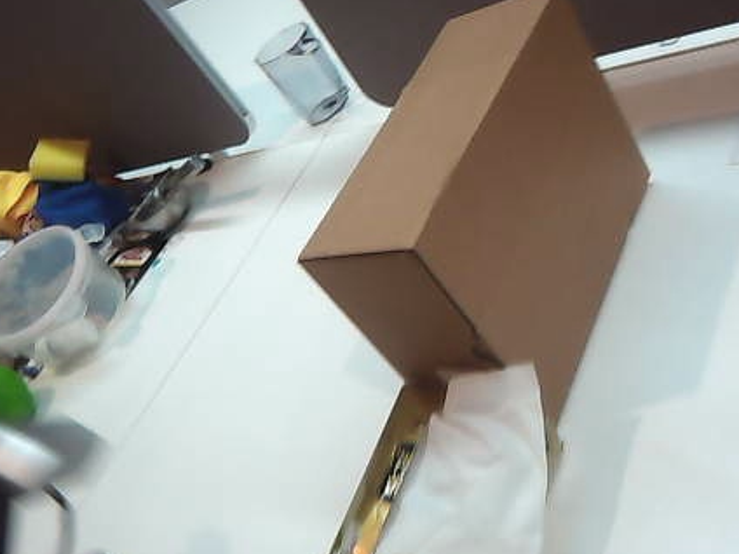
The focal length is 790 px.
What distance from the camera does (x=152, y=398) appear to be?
78.6cm

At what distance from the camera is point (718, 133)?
2.000 feet

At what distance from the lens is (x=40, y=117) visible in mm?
1151

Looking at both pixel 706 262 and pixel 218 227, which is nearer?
pixel 706 262

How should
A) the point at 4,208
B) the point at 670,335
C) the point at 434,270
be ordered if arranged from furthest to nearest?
1. the point at 4,208
2. the point at 670,335
3. the point at 434,270

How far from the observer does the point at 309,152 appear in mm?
992

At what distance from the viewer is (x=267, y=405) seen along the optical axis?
67.9 centimetres

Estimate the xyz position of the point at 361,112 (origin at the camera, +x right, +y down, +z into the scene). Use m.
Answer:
(-0.010, -0.203, 0.991)

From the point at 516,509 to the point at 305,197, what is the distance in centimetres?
56.5

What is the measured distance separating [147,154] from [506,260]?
0.814 m

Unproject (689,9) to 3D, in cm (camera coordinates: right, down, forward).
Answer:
(25.9, -21.6, 65.6)

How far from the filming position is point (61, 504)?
2.402ft

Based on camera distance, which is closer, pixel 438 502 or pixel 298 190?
pixel 438 502

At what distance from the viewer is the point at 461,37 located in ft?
1.799

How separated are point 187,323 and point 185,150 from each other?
350 mm

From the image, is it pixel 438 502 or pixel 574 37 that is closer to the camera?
pixel 438 502

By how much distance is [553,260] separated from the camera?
0.496 meters

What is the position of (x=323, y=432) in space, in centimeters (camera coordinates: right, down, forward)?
(-3.6, 12.2, 61.4)

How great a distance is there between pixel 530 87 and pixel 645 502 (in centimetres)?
25.1

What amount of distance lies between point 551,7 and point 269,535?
408mm

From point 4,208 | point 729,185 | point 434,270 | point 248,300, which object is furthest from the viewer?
point 4,208

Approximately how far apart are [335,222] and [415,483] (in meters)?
0.158

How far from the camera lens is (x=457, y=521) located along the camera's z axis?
417 millimetres
